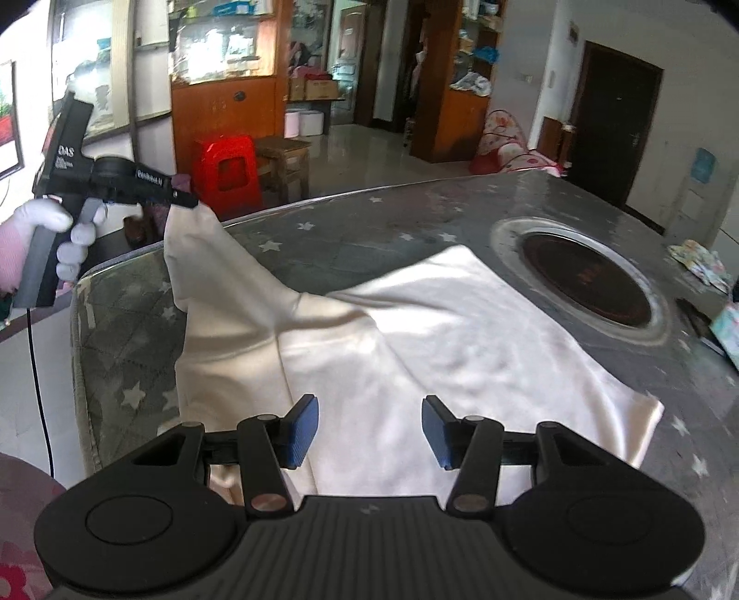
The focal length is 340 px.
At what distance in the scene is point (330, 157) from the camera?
9.839ft

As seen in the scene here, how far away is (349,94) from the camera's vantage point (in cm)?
417.3

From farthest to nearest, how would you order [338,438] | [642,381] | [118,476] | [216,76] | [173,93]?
[216,76]
[173,93]
[642,381]
[338,438]
[118,476]

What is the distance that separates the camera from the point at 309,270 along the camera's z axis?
341 mm

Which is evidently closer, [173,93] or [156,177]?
[156,177]

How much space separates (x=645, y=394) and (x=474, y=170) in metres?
3.400

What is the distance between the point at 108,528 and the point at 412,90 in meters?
4.052

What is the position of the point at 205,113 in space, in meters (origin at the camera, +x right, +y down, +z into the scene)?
(-0.937, -1.185, 1.548)

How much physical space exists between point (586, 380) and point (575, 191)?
78.1 cm

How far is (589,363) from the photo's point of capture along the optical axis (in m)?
0.268

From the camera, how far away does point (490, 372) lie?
0.256 meters

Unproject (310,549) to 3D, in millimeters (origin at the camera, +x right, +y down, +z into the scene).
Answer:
(-9, 36, 44)

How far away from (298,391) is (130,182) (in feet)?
0.750

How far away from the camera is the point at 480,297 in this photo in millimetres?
327

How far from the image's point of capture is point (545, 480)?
2.29 inches

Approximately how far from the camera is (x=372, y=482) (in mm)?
178

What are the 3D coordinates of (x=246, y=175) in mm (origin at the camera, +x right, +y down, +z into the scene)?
(-676, -799, 1697)

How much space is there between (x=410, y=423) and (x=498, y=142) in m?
3.772

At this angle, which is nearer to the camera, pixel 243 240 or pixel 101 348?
pixel 101 348

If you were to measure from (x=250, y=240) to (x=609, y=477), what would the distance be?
39.7cm

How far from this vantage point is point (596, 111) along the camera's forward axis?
294.2cm

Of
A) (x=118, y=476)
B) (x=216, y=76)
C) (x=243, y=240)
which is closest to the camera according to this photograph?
(x=118, y=476)

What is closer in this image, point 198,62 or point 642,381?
point 642,381
